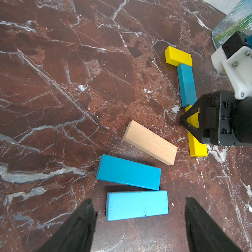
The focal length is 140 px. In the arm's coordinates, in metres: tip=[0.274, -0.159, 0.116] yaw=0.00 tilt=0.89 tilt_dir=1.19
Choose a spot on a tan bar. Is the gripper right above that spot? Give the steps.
Tan bar: pixel (150, 142)
Where the gripper would land: (106, 193)
Offset right in the image ~ 0.061 m
Offset up in the image ~ 0.066 m
Image right, in the arm's axes = (cos(yaw), sin(yaw)) = (cos(0.00), sin(0.00)) = (1.000, 0.000)
Image up, in the arm's axes = (-sin(yaw), cos(yaw)) = (0.000, 1.000)
Move = offset right * image right + offset up * image up = 0.061 * (1.000, 0.000) + 0.066 * (0.000, 1.000) = (0.061, 0.066) m
Goal = tip + move = (0.274, -0.159) + (0.061, 0.066) = (0.335, -0.093) m
Length of the move = sqrt(0.061**2 + 0.066**2) = 0.090 m
Lined up (within 0.02 m)? 0.090 >= 0.02, so no
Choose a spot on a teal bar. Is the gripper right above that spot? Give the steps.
Teal bar: pixel (187, 85)
Where the gripper would land: (106, 193)
Offset right in the image ~ 0.149 m
Offset up in the image ~ 0.184 m
Image right, in the arm's axes = (cos(yaw), sin(yaw)) = (cos(0.00), sin(0.00)) = (1.000, 0.000)
Image up, in the arm's axes = (-sin(yaw), cos(yaw)) = (0.000, 1.000)
Move = offset right * image right + offset up * image up = 0.149 * (1.000, 0.000) + 0.184 * (0.000, 1.000) = (0.149, 0.184) m
Goal = tip + move = (0.274, -0.159) + (0.149, 0.184) = (0.423, 0.025) m
Length of the move = sqrt(0.149**2 + 0.184**2) = 0.237 m
Lined up (within 0.02 m)? 0.237 >= 0.02, so no
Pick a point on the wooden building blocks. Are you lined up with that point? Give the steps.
Wooden building blocks: pixel (128, 172)
Where the gripper would land: (106, 193)
Offset right in the image ~ 0.026 m
Offset up in the image ~ 0.024 m
Image right, in the arm's axes = (cos(yaw), sin(yaw)) = (cos(0.00), sin(0.00)) = (1.000, 0.000)
Image up, in the arm's axes = (-sin(yaw), cos(yaw)) = (0.000, 1.000)
Move = offset right * image right + offset up * image up = 0.026 * (1.000, 0.000) + 0.024 * (0.000, 1.000) = (0.026, 0.024) m
Goal = tip + move = (0.274, -0.159) + (0.026, 0.024) = (0.300, -0.135) m
Length of the move = sqrt(0.026**2 + 0.024**2) = 0.035 m
Lined up (within 0.02 m)? 0.035 >= 0.02, so no
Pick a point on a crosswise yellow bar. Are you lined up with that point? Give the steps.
Crosswise yellow bar: pixel (178, 56)
Where the gripper would land: (106, 193)
Offset right in the image ~ 0.133 m
Offset up in the image ~ 0.246 m
Image right, in the arm's axes = (cos(yaw), sin(yaw)) = (cos(0.00), sin(0.00)) = (1.000, 0.000)
Image up, in the arm's axes = (-sin(yaw), cos(yaw)) = (0.000, 1.000)
Move = offset right * image right + offset up * image up = 0.133 * (1.000, 0.000) + 0.246 * (0.000, 1.000) = (0.133, 0.246) m
Goal = tip + move = (0.274, -0.159) + (0.133, 0.246) = (0.407, 0.087) m
Length of the move = sqrt(0.133**2 + 0.246**2) = 0.280 m
Lined up (within 0.02 m)? 0.280 >= 0.02, so no
